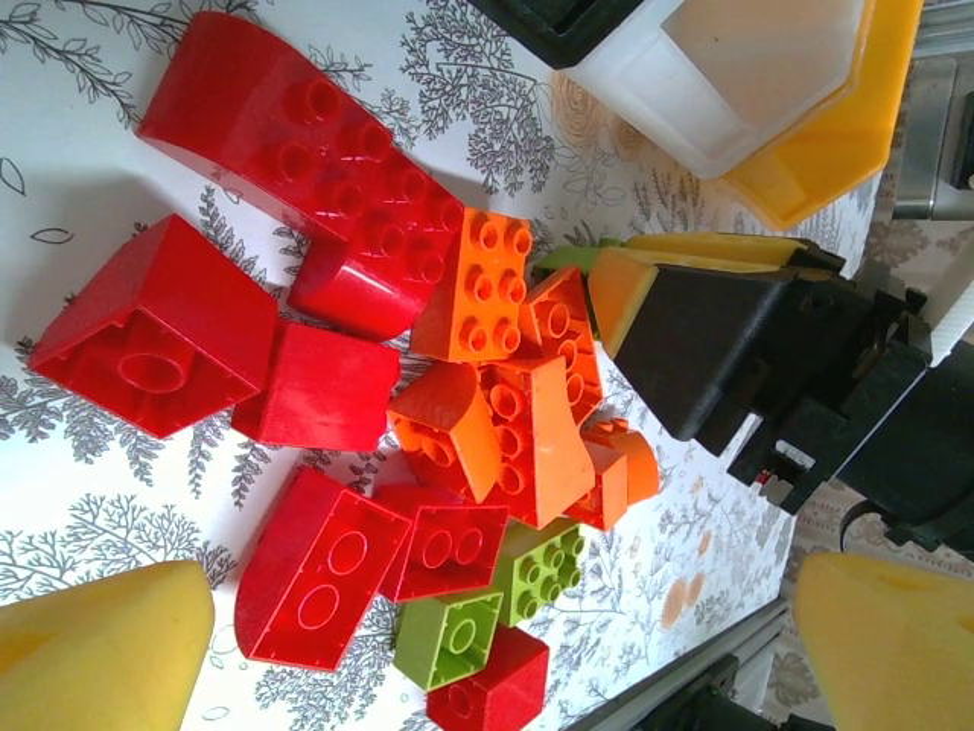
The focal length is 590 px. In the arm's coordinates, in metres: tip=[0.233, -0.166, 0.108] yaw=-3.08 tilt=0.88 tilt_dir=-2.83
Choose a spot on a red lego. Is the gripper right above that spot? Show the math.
Red lego: pixel (163, 338)
Where the gripper would land: (222, 441)
Offset right in the picture ≈ -0.018 m
Offset up in the picture ≈ 0.033 m
Picture right, in the arm's axes = (cos(yaw), sin(yaw)) = (cos(-3.08), sin(-3.08)) = (-0.998, -0.062)
Picture up, in the arm's axes = (-sin(yaw), cos(yaw)) = (0.062, -0.998)
Move = offset right × picture right + offset up × picture up = -0.018 × (-0.998, -0.062) + 0.033 × (0.062, -0.998) = (0.020, -0.032) m
Goal = tip + move = (0.233, -0.166) + (0.020, -0.032) = (0.253, -0.198) m
Length of the move = √(0.020² + (-0.032)²) = 0.038 m
Lined up (within 0.02 m)? 0.038 ≥ 0.02, so no
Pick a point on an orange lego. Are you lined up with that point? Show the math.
Orange lego: pixel (467, 323)
Where the gripper would land: (222, 441)
Offset right in the picture ≈ 0.073 m
Offset up in the picture ≈ 0.023 m
Picture right, in the arm's axes = (cos(yaw), sin(yaw)) = (cos(-3.08), sin(-3.08)) = (-0.998, -0.062)
Picture up, in the arm's axes = (-sin(yaw), cos(yaw)) = (0.062, -0.998)
Move = offset right × picture right + offset up × picture up = 0.073 × (-0.998, -0.062) + 0.023 × (0.062, -0.998) = (-0.071, -0.027) m
Goal = tip + move = (0.233, -0.166) + (-0.071, -0.027) = (0.162, -0.193) m
Length of the move = √((-0.071)² + (-0.027)²) = 0.076 m
Lined up (within 0.02 m)? 0.076 ≥ 0.02, so no
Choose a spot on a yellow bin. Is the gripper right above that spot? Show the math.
Yellow bin: pixel (833, 151)
Where the gripper would land: (222, 441)
Offset right in the picture ≈ 0.339 m
Offset up in the picture ≈ 0.086 m
Picture right, in the arm's axes = (cos(yaw), sin(yaw)) = (cos(-3.08), sin(-3.08)) = (-0.998, -0.062)
Picture up, in the arm's axes = (-sin(yaw), cos(yaw)) = (0.062, -0.998)
Move = offset right × picture right + offset up × picture up = 0.339 × (-0.998, -0.062) + 0.086 × (0.062, -0.998) = (-0.333, -0.107) m
Goal = tip + move = (0.233, -0.166) + (-0.333, -0.107) = (-0.100, -0.273) m
Length of the move = √((-0.333)² + (-0.107)²) = 0.350 m
Lined up (within 0.02 m)? 0.350 ≥ 0.02, so no
